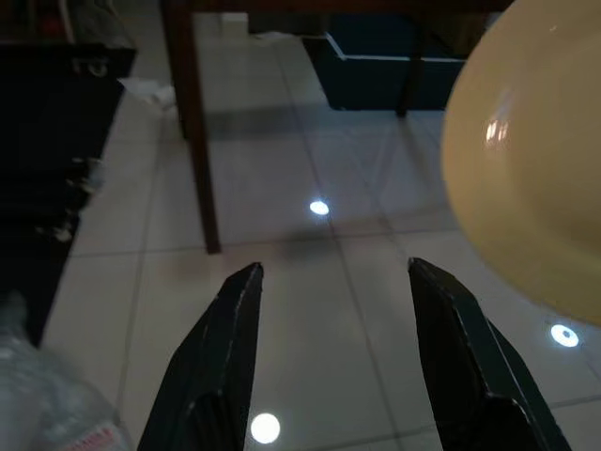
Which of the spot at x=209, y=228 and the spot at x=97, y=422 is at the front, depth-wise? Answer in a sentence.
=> Between the spot at x=209, y=228 and the spot at x=97, y=422, the one that comes first in depth is the spot at x=97, y=422.
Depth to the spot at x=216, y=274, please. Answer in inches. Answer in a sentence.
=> The z-distance from the camera to the spot at x=216, y=274 is 36.6 inches.
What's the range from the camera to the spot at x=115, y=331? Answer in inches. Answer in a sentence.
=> In camera coordinates, the spot at x=115, y=331 has a depth of 32.1 inches.
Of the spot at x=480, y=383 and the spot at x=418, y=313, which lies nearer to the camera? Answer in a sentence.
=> Between the spot at x=418, y=313 and the spot at x=480, y=383, the nearer to the camera turns out to be the spot at x=480, y=383.
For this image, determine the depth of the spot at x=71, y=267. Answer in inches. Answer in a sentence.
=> The distance between the camera and the spot at x=71, y=267 comes out to 35.6 inches.
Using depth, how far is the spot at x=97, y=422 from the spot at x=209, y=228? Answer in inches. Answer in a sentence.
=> The vector from the spot at x=97, y=422 to the spot at x=209, y=228 has a length of 17.3 inches.
